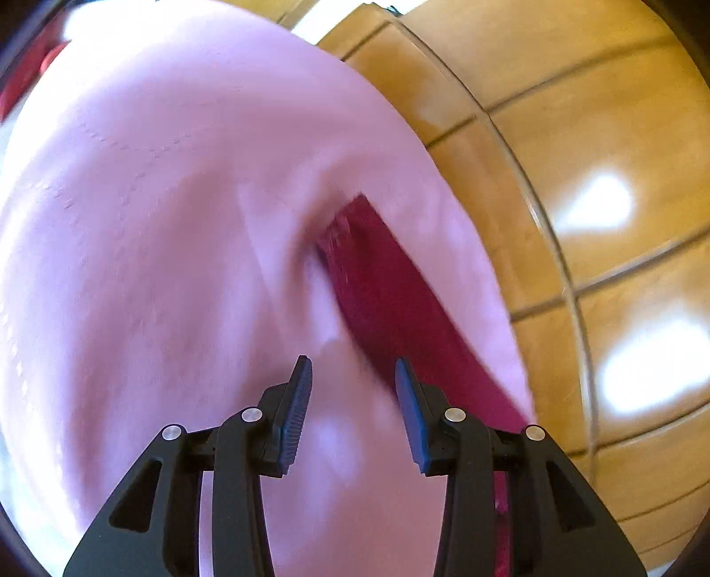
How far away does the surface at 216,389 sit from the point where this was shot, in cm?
9.5

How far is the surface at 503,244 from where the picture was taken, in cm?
48.9

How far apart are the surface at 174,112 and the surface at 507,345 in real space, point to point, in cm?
46.9

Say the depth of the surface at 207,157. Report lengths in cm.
12.1

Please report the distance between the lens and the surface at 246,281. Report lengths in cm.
12.1

